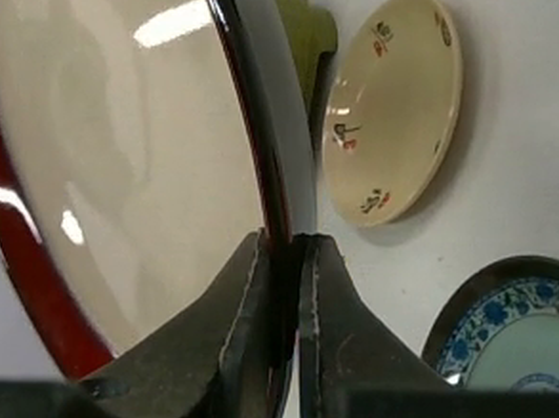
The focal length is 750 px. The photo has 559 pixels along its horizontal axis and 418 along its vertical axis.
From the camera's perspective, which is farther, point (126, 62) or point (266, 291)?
point (126, 62)

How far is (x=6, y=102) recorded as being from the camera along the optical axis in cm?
26.7

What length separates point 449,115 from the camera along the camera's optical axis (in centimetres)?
40.7

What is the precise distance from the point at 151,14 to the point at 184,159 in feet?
0.123

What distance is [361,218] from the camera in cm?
47.2

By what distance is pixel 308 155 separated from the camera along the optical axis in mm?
142

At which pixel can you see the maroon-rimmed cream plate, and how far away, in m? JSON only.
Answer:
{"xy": [113, 75], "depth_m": 0.211}

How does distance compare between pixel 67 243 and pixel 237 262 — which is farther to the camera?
pixel 67 243

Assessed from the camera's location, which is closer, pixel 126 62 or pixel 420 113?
pixel 126 62

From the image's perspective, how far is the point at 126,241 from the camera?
233 mm

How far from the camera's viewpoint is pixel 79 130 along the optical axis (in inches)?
9.35

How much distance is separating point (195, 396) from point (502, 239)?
0.325 metres

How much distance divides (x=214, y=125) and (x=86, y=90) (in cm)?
6.6

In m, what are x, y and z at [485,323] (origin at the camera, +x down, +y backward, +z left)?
(0.056, -0.364, -0.101)

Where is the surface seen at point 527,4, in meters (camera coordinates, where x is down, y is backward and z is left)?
(-0.108, -0.384, -0.132)

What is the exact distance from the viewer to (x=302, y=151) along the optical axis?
13.8 cm

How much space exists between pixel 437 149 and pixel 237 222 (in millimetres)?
264

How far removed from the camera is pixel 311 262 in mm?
122
